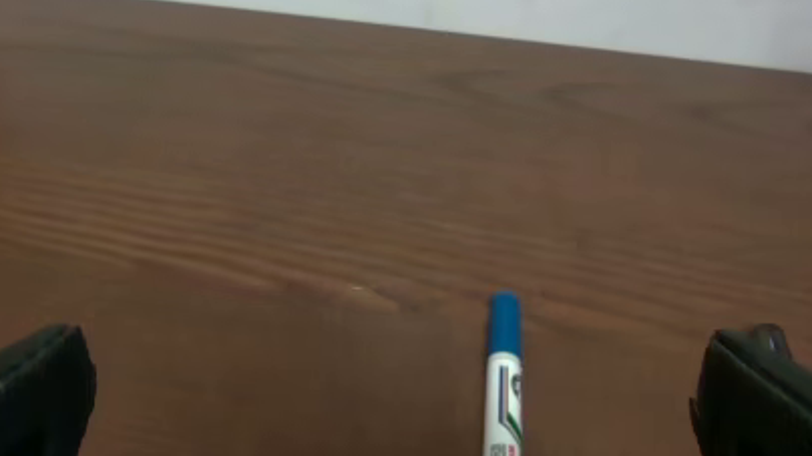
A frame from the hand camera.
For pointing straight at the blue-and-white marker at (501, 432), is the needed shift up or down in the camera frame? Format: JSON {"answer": "down"}
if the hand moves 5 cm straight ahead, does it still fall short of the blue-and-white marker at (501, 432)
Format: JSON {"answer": true}
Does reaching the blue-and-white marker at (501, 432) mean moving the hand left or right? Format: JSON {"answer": "right"}
